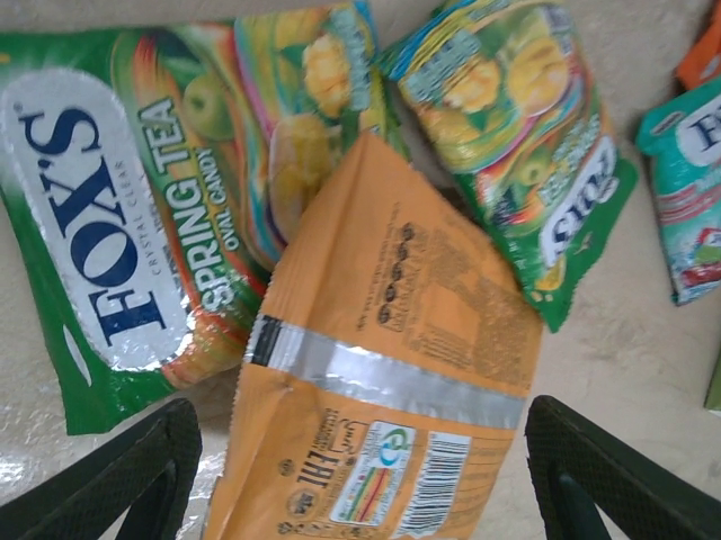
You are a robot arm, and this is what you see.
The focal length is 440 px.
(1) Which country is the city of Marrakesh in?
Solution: Morocco
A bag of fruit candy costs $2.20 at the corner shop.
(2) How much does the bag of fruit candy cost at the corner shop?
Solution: The bag of fruit candy costs $2.20.
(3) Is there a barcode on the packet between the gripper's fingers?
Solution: Yes, that packet has a barcode on it.
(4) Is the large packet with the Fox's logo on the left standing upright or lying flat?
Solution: Lying flat
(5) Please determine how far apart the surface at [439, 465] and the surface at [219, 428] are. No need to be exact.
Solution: They're about 0.09 m apart.
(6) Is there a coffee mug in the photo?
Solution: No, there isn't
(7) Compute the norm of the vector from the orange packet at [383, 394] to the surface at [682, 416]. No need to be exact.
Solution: Just about 0.35 m.
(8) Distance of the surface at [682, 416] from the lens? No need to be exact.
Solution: The depth is 0.36 m.
